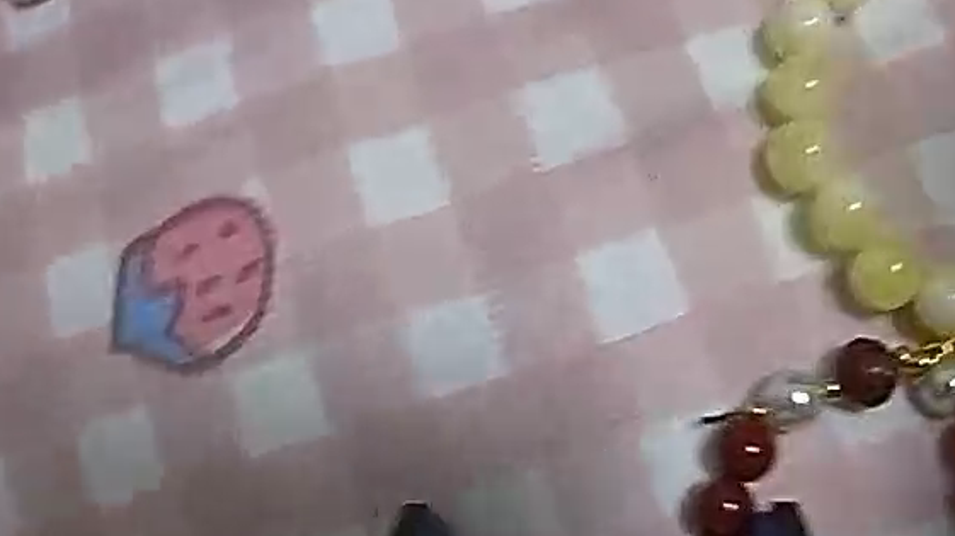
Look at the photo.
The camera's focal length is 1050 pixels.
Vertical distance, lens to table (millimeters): 131
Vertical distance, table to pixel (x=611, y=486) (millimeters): 0
